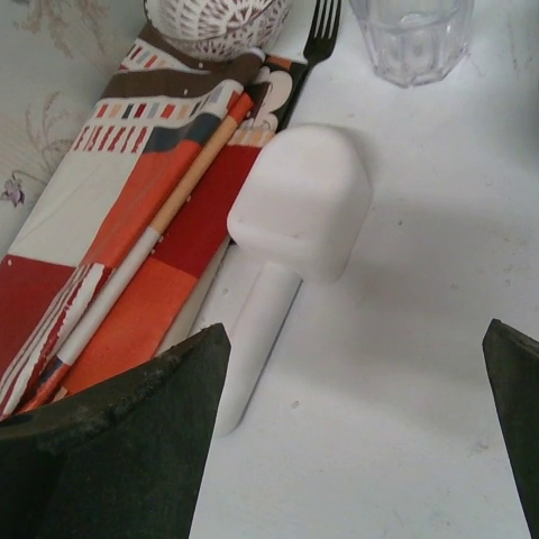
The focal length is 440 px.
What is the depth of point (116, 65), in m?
0.390
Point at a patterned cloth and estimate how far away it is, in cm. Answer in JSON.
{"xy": [164, 103], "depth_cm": 32.7}
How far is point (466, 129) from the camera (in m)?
0.279
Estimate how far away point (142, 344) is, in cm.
25.0
